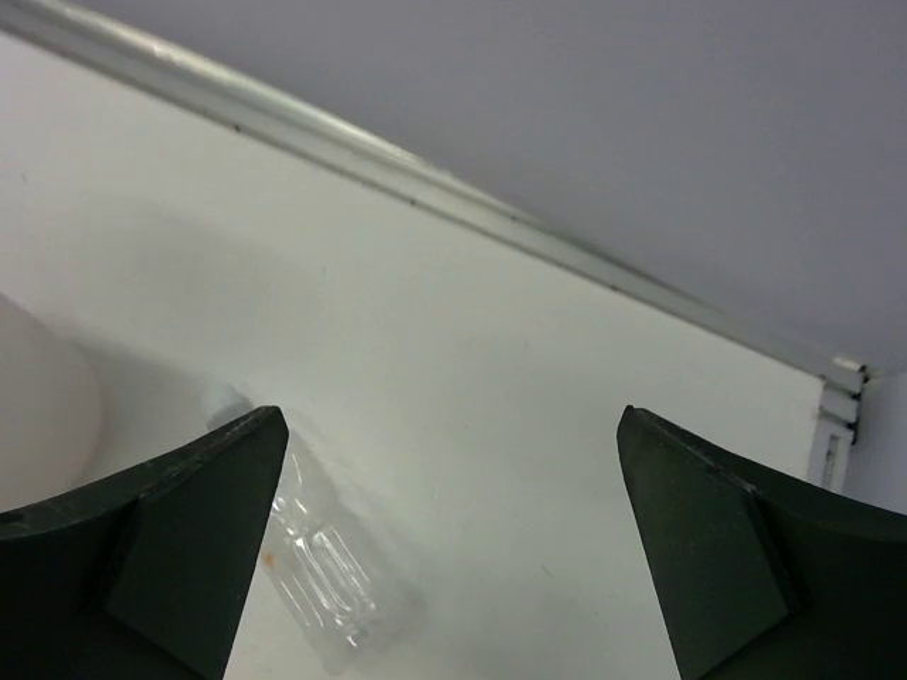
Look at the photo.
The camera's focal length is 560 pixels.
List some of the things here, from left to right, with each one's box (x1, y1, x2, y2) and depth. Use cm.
white cylindrical object: [0, 295, 102, 511], 41.0 cm
clear plastic bottle: [208, 388, 411, 674], 38.8 cm

